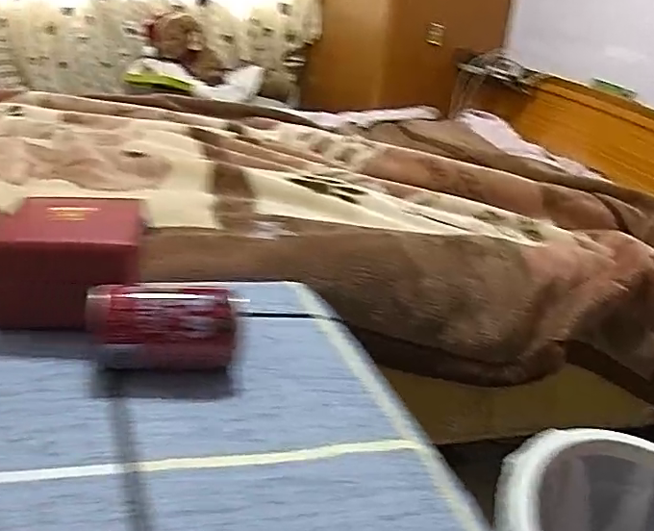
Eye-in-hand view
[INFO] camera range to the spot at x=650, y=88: 159.6 centimeters.
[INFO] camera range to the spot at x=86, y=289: 35.0 centimeters.
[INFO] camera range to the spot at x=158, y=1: 239.4 centimeters.
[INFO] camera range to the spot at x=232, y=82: 243.7 centimeters.
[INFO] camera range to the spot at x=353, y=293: 67.6 centimeters.
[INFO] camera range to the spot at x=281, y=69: 262.5 centimeters.
